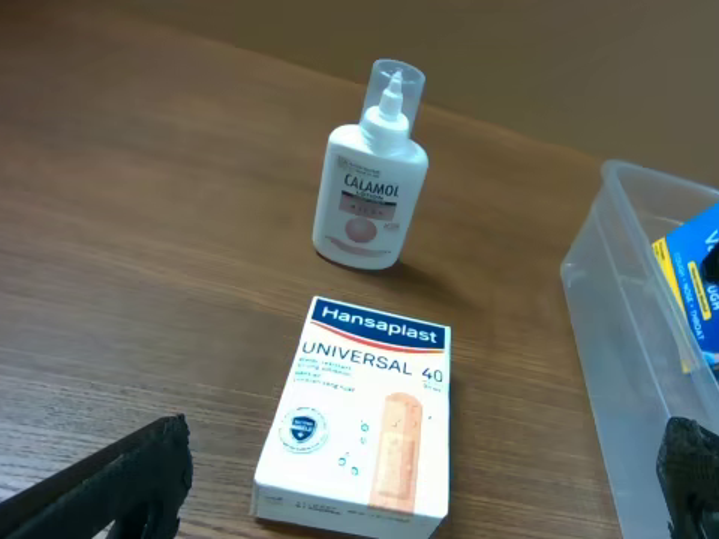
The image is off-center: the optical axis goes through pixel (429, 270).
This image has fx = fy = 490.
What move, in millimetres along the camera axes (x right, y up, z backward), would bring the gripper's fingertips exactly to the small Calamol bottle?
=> (-30, 98, -191)
